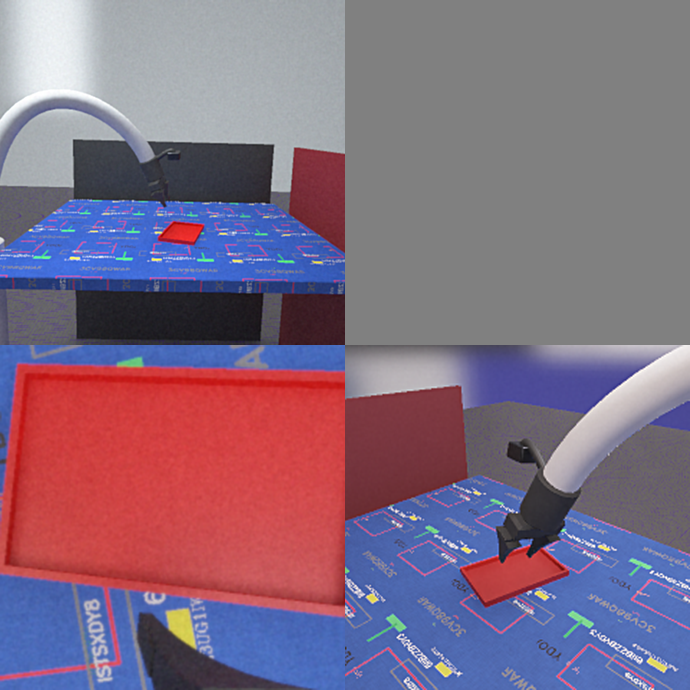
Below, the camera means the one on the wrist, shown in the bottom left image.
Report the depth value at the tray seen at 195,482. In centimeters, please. 22.9 cm.
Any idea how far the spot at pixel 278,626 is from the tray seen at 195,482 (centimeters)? That's roughly 7.9 cm.
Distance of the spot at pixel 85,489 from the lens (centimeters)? Looks like 22.5 cm.
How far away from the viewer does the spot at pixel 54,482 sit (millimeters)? Roughly 225 mm.
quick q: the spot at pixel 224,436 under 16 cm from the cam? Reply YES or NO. NO
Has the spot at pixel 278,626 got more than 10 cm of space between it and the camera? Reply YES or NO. YES
